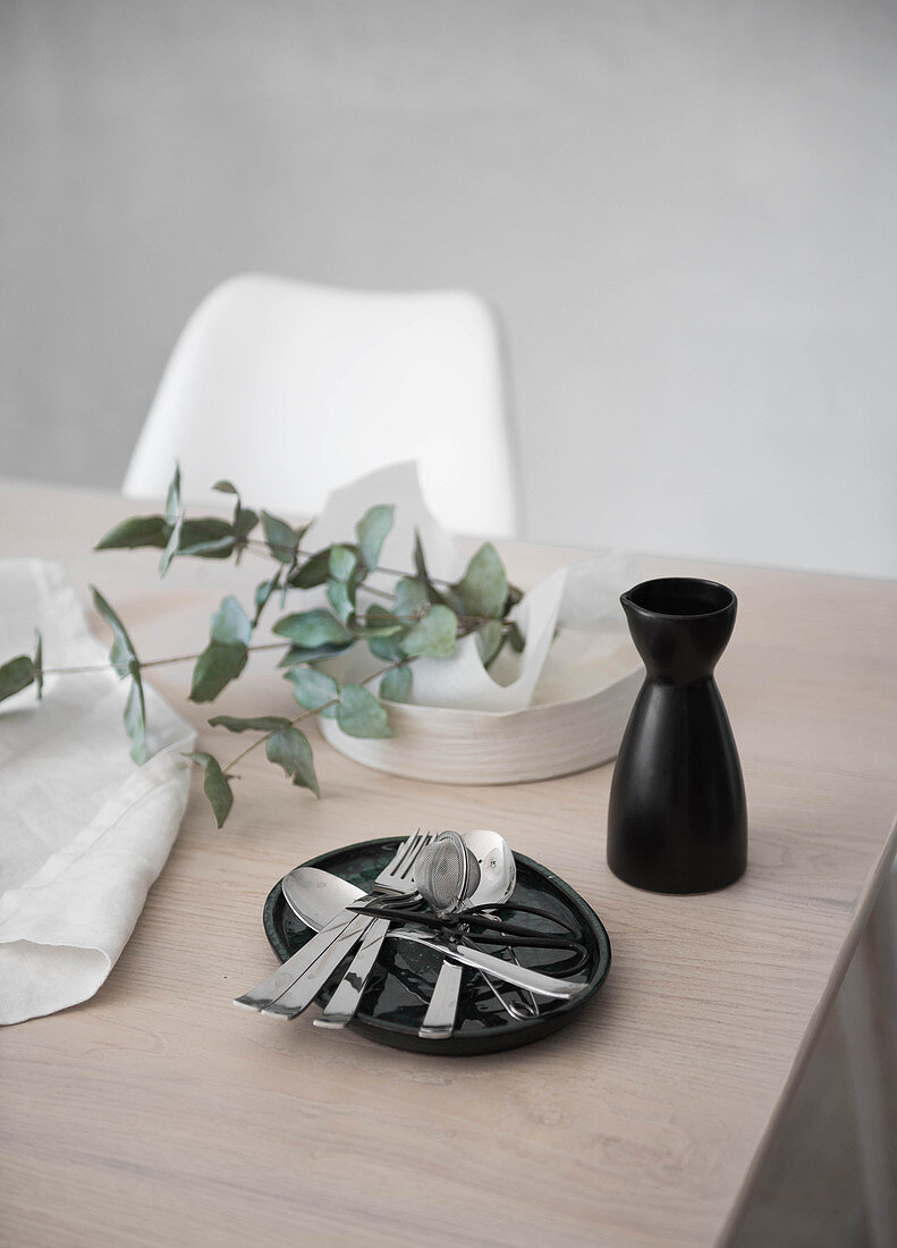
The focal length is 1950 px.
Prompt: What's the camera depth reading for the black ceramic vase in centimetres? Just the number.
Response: 121

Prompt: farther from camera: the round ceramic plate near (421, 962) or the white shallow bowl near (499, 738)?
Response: white shallow bowl

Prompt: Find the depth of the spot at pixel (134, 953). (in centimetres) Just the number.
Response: 118

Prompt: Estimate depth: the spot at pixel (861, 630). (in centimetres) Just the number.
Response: 168

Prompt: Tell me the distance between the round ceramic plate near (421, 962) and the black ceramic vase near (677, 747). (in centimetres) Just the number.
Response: 22

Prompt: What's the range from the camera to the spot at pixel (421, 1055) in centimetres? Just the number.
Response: 108

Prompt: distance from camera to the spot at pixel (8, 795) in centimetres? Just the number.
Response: 134

